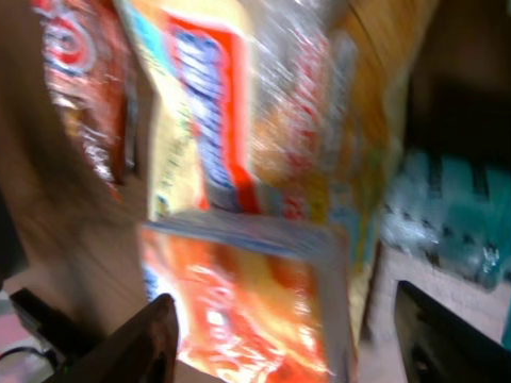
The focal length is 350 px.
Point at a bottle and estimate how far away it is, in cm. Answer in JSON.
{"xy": [467, 219], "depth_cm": 8.7}
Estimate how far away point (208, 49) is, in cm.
9.4
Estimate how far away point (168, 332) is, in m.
0.093
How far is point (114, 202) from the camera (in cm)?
25.6
